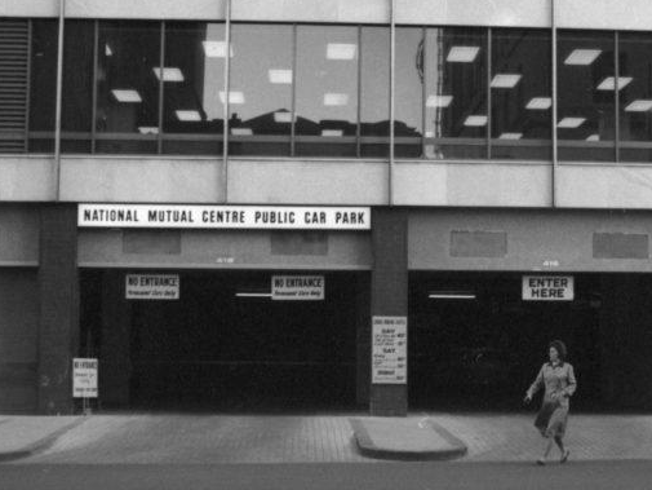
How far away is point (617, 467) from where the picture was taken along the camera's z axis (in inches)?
643

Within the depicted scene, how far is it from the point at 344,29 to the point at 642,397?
10.5 metres

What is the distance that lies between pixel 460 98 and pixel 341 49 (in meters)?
2.51

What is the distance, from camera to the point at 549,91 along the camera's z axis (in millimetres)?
23670

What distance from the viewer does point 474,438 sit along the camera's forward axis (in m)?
20.1

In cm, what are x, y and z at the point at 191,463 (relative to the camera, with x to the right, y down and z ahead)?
(-194, 316, 1762)

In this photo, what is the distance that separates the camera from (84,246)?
23751 millimetres

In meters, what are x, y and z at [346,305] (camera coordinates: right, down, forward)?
(0.55, 1.61, 31.95)

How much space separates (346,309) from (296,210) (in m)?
9.01

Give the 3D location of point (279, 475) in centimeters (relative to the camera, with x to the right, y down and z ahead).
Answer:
(-59, 296, 1558)

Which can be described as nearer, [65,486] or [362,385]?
[65,486]

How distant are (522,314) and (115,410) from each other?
1265 centimetres

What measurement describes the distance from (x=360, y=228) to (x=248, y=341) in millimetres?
9788

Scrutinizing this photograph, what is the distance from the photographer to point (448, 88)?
23650mm

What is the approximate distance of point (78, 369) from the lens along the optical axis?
23.1m

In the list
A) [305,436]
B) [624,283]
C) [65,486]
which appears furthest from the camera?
[624,283]

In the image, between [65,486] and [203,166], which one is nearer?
[65,486]

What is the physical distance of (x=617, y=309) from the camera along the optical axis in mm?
28221

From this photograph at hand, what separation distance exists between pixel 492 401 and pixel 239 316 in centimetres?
727

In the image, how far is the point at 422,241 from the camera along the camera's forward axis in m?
23.7

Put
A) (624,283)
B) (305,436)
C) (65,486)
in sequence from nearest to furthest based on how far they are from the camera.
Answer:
1. (65,486)
2. (305,436)
3. (624,283)

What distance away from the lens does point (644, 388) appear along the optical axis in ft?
86.6

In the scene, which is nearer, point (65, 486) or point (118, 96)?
point (65, 486)
